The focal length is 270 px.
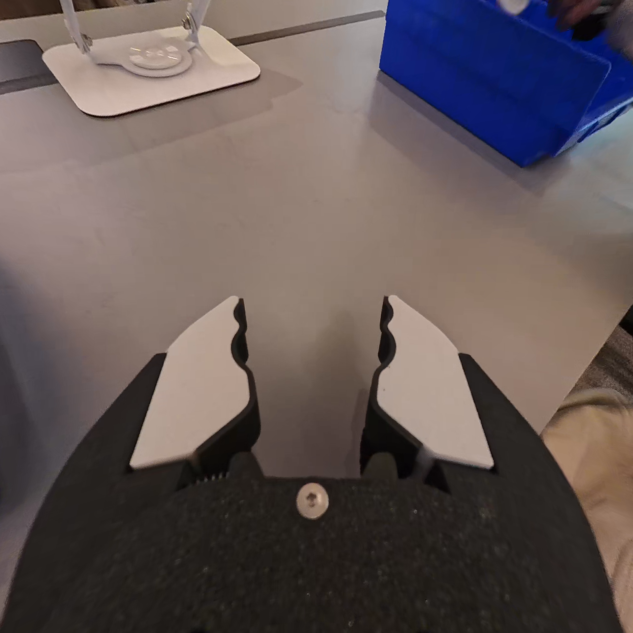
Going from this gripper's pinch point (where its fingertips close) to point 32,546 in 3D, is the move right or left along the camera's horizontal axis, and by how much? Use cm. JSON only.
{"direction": "left", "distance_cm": 4.9}

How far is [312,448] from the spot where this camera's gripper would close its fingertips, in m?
0.096

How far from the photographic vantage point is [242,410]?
7.0 centimetres

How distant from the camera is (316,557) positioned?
42mm

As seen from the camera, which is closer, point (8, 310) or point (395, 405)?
point (395, 405)

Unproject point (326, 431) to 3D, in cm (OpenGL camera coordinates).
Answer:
(0.7, -7.5, -17.3)

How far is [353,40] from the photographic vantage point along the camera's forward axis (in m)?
0.440

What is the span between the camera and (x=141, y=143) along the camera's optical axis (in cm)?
27.8

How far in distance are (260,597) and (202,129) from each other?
38.0cm

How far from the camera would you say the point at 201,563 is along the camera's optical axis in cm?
4.2

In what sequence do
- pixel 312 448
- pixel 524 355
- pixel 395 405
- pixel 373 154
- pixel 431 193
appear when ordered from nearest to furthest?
1. pixel 395 405
2. pixel 312 448
3. pixel 524 355
4. pixel 431 193
5. pixel 373 154

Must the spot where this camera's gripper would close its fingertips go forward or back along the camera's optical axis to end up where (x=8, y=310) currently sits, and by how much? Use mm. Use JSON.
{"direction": "forward", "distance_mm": 44}

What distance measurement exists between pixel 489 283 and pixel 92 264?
1.099 feet

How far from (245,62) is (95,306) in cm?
38.8

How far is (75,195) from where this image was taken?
0.781 ft

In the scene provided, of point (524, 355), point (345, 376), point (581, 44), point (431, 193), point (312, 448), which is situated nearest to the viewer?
point (312, 448)

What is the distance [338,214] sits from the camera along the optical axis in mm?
261

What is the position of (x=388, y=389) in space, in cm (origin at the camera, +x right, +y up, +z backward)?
(2.1, -2.1, -7.6)

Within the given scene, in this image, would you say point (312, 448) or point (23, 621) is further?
point (312, 448)

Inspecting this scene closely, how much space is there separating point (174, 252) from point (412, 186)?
0.250m

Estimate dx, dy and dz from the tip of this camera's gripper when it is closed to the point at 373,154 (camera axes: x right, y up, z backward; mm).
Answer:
(68, 179, -165)

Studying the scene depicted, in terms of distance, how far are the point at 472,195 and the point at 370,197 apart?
0.118 m

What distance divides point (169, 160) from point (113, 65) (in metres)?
0.192

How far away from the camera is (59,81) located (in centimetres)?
30.4

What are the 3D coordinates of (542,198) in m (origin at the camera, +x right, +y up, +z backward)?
(0.258, 0.135, -0.303)

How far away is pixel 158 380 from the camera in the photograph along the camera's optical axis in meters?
0.079

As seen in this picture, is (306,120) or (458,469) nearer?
(458,469)
